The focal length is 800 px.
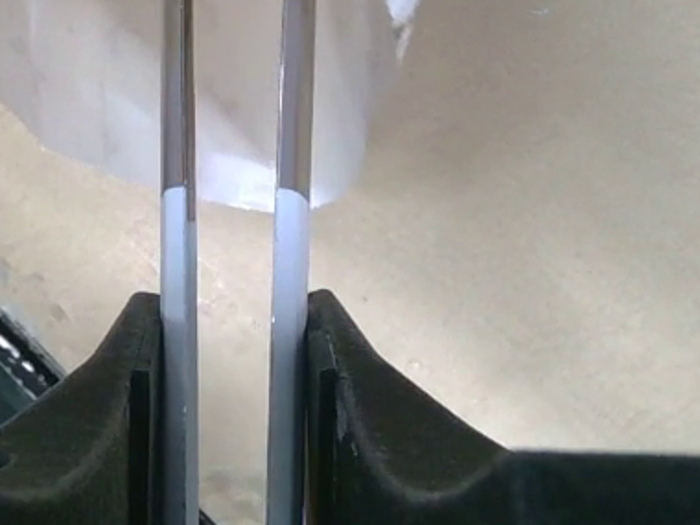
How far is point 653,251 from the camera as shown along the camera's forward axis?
0.29 meters

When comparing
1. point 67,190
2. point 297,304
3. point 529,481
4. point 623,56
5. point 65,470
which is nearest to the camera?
point 529,481

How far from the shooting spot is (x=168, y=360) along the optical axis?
0.12m

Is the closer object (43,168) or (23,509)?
(23,509)

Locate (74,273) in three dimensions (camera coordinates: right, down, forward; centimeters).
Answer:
(-12.3, 0.5, 34.3)

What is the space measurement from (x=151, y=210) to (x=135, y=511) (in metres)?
0.26

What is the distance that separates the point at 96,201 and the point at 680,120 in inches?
9.08

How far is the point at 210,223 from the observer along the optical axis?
327 millimetres

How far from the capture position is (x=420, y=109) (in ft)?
1.00

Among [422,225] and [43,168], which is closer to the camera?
[422,225]

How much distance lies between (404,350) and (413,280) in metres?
0.03

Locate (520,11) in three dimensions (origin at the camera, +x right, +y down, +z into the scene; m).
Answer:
(0.061, -0.092, 0.296)

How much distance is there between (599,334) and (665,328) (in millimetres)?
21

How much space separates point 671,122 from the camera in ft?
0.94

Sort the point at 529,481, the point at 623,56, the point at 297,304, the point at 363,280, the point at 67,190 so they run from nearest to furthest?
the point at 529,481, the point at 297,304, the point at 623,56, the point at 363,280, the point at 67,190

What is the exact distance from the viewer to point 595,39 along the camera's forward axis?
11.45 inches

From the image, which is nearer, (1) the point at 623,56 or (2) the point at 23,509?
(2) the point at 23,509

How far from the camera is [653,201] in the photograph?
0.953 feet

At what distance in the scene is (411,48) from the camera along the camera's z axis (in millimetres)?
305

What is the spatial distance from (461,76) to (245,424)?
162mm

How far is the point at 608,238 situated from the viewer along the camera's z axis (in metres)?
0.29

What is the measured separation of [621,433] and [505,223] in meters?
0.08

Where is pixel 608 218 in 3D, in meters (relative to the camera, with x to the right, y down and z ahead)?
(0.090, -0.016, 0.294)
